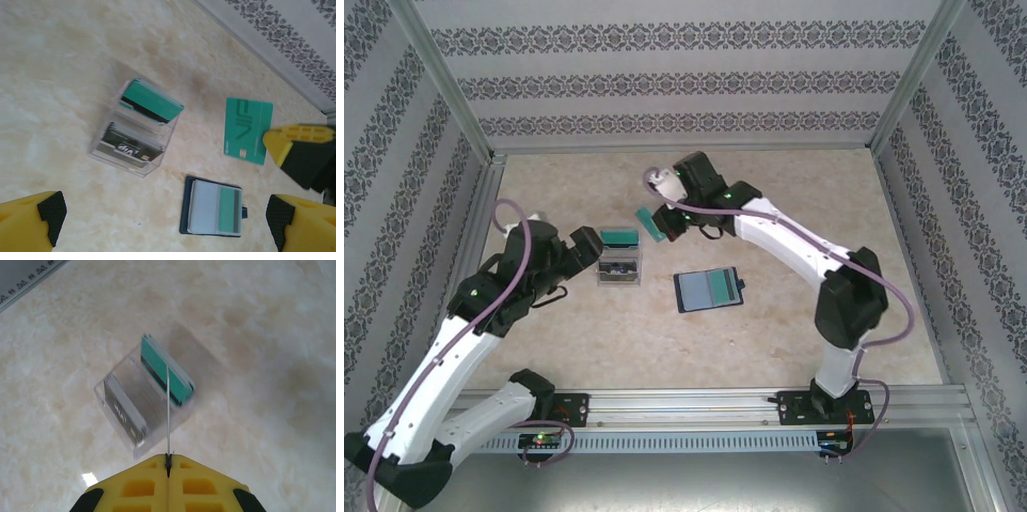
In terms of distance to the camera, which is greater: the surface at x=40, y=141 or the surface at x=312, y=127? the surface at x=40, y=141
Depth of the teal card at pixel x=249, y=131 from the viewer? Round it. 0.25 meters
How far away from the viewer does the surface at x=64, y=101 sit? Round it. 0.32 meters
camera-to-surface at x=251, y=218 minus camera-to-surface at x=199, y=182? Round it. 0.07 meters
